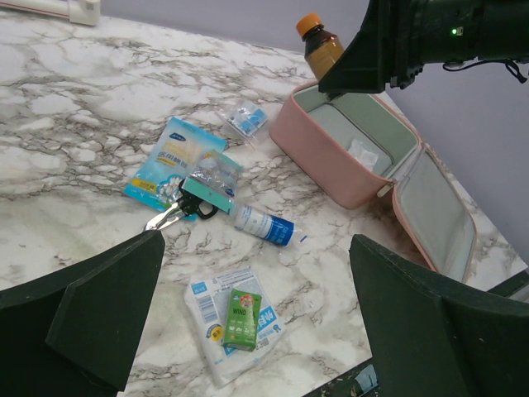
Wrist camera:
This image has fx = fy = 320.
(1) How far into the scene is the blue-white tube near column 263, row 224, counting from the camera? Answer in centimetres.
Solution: roughly 43.4 cm
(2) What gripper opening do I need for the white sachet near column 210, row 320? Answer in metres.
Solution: roughly 0.088 m
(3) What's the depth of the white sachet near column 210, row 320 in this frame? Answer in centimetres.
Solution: roughly 34.2 cm
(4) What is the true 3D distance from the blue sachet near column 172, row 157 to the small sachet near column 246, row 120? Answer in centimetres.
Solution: roughly 18.1 cm
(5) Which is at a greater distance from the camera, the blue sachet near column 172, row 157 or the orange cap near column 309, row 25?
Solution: the blue sachet
